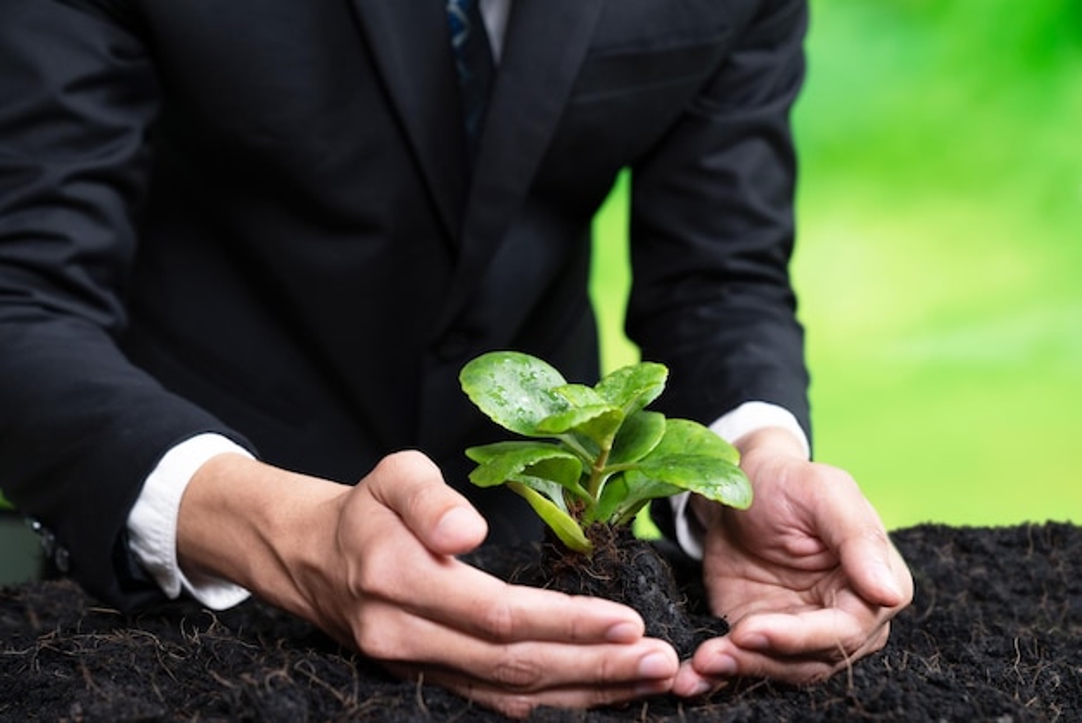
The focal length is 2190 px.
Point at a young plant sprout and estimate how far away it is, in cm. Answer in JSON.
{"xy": [591, 445], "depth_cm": 88.7}
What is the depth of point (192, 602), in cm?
99.8
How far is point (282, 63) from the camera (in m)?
1.082
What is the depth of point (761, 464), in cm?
97.1
